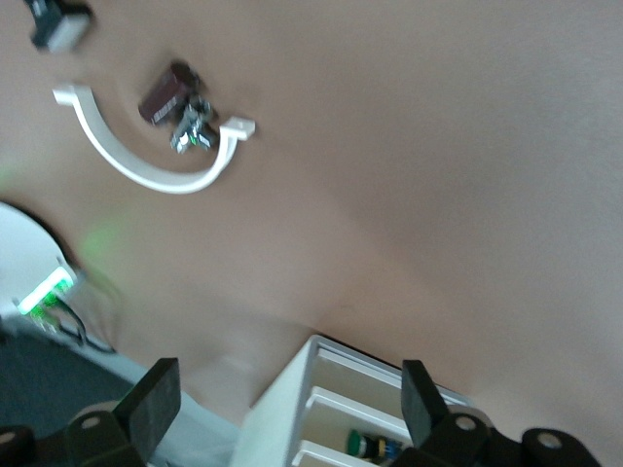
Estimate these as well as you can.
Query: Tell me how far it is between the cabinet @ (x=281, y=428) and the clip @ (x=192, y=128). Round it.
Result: 38 cm
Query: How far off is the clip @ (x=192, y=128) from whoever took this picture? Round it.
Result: 36 cm
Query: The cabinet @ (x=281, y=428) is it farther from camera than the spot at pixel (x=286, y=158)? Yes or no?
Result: yes
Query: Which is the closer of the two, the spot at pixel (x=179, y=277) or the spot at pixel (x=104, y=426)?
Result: the spot at pixel (x=104, y=426)
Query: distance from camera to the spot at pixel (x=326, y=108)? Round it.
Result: 34 cm
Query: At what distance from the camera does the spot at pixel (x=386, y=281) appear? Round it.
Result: 46 cm
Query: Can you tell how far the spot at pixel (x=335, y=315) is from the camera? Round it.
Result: 53 cm
